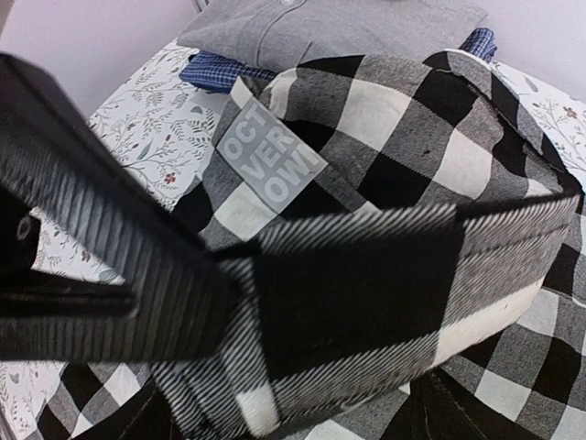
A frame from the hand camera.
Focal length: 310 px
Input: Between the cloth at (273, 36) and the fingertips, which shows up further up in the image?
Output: The cloth at (273, 36)
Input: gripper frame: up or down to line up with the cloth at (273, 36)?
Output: Up
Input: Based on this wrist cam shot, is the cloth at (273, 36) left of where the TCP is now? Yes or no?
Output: Yes
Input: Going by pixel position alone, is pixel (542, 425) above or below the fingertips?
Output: Below
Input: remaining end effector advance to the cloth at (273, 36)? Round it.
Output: 19 centimetres
